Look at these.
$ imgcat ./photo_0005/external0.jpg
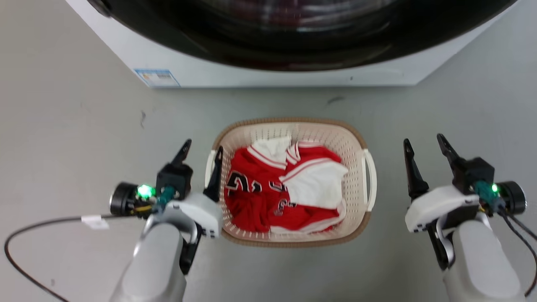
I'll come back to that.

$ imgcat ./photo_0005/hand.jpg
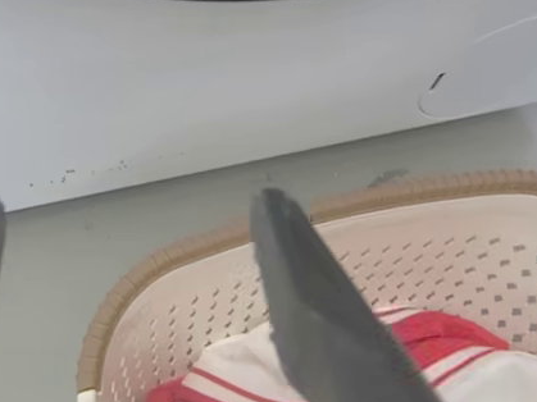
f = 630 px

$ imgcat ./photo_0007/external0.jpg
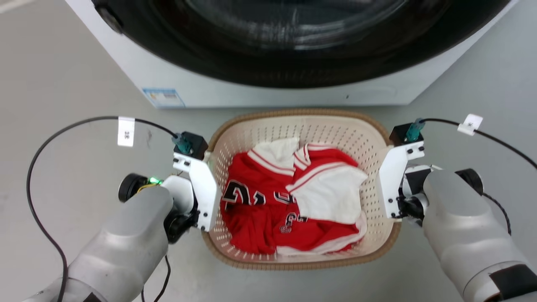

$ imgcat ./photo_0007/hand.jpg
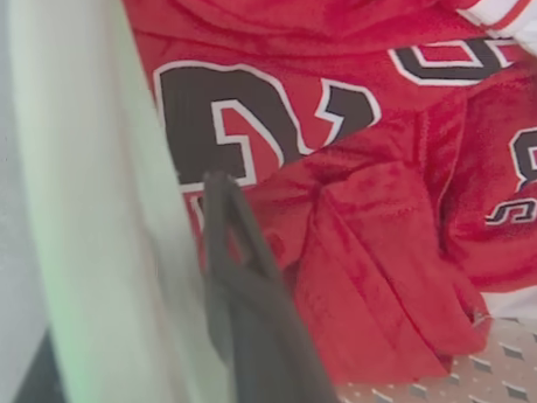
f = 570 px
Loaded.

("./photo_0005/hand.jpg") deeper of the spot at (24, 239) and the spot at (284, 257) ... the spot at (24, 239)
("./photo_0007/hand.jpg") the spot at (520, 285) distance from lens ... 24.3 cm
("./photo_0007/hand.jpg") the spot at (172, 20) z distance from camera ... 21.8 cm
